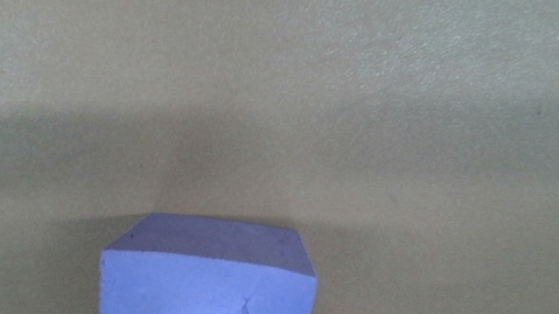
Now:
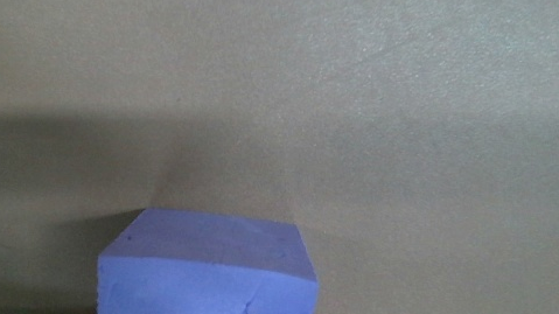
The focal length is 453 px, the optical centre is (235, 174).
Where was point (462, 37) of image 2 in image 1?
[413, 95]
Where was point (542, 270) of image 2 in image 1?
[502, 312]
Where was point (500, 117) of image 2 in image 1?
[453, 169]
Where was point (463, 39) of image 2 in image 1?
[414, 96]
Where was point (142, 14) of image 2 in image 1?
[101, 87]
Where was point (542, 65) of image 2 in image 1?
[492, 119]
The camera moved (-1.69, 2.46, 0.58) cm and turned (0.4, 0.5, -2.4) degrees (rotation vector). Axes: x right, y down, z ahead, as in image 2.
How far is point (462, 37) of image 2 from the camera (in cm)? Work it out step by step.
Same point in image 1: (413, 95)
Lens distortion: small
Corrected for the turn = (413, 95) rotated by (-0.4, -0.5, 2.4) degrees = (411, 106)
Shift in y = 106 - 37 = 69 px
Pixels from centre = 106 - 174 = -68 px
Depth = (focal length * move down - pixels from centre * move ahead) / shift = (453 * 2.46 - (-68) * 0.58) / 69 = (1114.38 - (-39.44)) / 69 = 1153.82 / 69 = 16.7 cm
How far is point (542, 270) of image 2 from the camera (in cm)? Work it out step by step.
Same point in image 1: (502, 312)
Lens distortion: small
Corrected for the turn = (502, 312) rotated by (-0.4, -0.5, 2.4) degrees = (491, 326)
Shift in y = 326 - 270 = 56 px
Pixels from centre = 326 - 174 = 152 px
Depth = (focal length * move down - pixels from centre * move ahead) / shift = (453 * 2.46 - 152 * 0.58) / 56 = (1114.38 - 88.16) / 56 = 1026.22 / 56 = 18.3 cm
